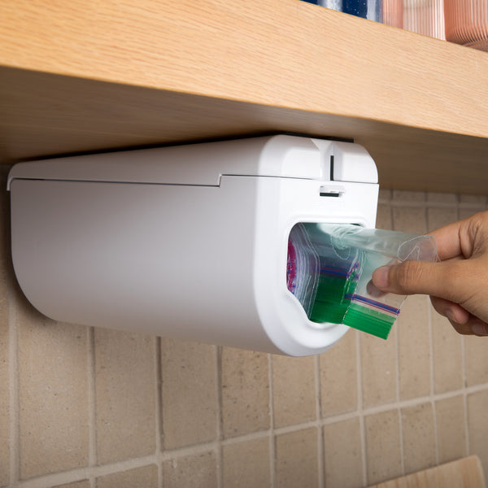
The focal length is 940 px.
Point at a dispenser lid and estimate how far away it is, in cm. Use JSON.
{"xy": [212, 164], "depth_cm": 71.0}
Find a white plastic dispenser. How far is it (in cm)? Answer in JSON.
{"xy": [184, 236], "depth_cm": 72.3}
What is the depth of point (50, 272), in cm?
85.8
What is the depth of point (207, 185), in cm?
71.2
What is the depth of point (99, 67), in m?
0.53
